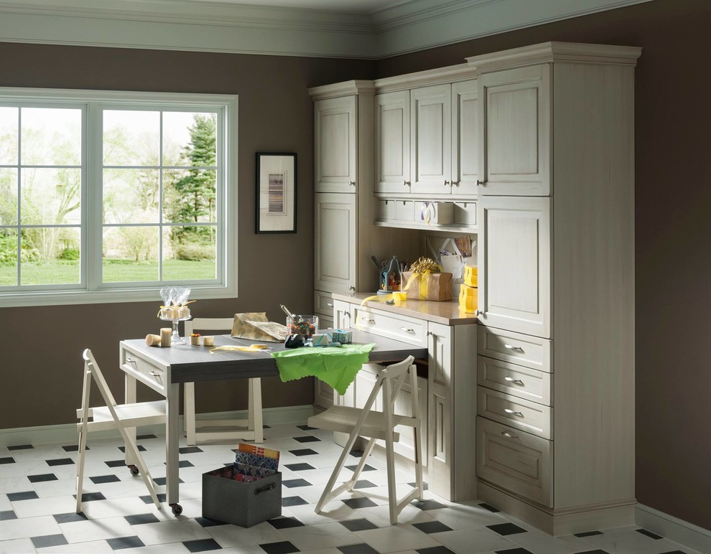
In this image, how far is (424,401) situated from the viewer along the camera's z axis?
15.7 ft

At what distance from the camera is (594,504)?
13.8ft

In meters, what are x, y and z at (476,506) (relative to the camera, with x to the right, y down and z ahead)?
(0.61, 1.15, 4.48)

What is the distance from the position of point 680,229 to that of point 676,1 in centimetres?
100

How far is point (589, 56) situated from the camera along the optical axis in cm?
403

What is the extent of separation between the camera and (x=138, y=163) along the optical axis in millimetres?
5984

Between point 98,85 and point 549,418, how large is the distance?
3.55 m

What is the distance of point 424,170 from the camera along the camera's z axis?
5.23m

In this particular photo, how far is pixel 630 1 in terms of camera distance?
164 inches

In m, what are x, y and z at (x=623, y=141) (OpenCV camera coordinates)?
(1.24, -0.63, 4.15)

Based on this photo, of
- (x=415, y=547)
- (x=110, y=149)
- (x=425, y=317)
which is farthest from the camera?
(x=110, y=149)

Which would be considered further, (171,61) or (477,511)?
(171,61)

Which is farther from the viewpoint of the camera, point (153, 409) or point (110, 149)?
point (110, 149)

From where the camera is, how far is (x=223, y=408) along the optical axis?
245 inches

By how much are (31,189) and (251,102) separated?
1.56 meters

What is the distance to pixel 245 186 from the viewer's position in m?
6.17

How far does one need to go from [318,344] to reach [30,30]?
8.99 ft

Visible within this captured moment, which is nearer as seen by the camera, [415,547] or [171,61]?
[415,547]

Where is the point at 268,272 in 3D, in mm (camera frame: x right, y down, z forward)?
(-611, -33, 6273)

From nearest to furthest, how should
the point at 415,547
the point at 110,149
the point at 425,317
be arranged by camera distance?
1. the point at 415,547
2. the point at 425,317
3. the point at 110,149

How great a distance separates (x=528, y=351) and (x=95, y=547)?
7.00 ft

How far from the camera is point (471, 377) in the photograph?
15.0ft

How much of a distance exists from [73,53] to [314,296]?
2276 millimetres
